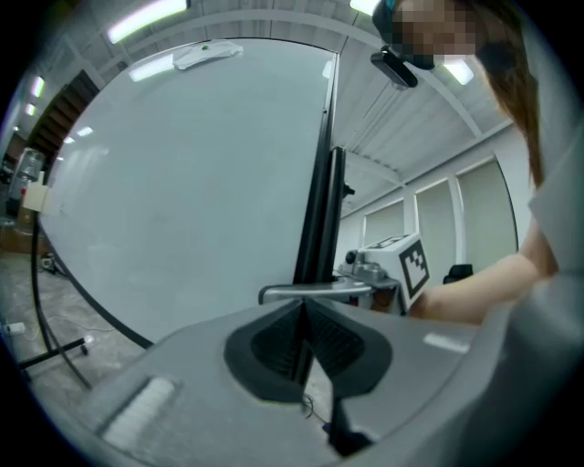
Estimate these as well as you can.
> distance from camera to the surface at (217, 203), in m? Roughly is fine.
0.13 m
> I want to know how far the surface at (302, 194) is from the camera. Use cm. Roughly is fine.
15 cm
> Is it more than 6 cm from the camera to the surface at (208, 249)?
Yes
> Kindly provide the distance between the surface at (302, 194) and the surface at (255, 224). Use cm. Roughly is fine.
6 cm
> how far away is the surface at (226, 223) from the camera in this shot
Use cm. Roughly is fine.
13 cm
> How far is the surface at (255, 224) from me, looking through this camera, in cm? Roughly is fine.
13 cm
